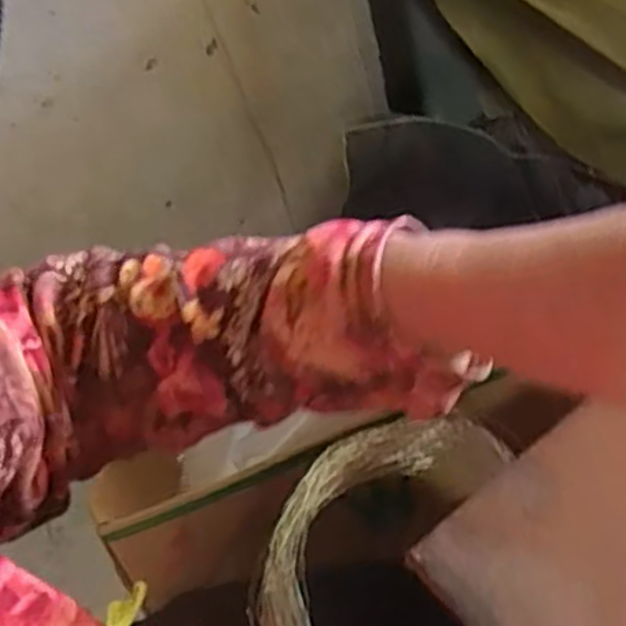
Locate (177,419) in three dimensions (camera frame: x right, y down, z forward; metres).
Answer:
(-0.052, 0.042, 0.330)

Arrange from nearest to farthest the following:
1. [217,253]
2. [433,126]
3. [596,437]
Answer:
[217,253] → [596,437] → [433,126]

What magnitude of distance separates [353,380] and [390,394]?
0.057 ft

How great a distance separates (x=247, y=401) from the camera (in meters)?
0.30

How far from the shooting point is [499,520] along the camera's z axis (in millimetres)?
342

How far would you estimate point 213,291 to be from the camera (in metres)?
0.30

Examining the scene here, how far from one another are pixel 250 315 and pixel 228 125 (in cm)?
53.8

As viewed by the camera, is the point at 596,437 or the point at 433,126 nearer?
the point at 596,437

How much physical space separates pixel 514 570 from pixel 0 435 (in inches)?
8.13

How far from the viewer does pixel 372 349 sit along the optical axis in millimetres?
267

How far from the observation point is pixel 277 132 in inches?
32.43

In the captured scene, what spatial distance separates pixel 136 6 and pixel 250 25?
100mm

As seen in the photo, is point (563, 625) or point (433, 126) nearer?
point (563, 625)

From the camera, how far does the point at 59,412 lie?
0.32 meters

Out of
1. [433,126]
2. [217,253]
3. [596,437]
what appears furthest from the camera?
[433,126]

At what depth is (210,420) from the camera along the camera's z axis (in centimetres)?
33.0

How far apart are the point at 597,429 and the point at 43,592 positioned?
231 mm

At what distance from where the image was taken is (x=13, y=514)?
1.011 ft

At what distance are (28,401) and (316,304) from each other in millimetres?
107

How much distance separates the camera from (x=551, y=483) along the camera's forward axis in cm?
34.3

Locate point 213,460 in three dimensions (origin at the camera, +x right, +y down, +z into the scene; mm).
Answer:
(-77, 120, 673)

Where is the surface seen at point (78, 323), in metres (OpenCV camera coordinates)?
(-0.086, 0.003, 0.319)
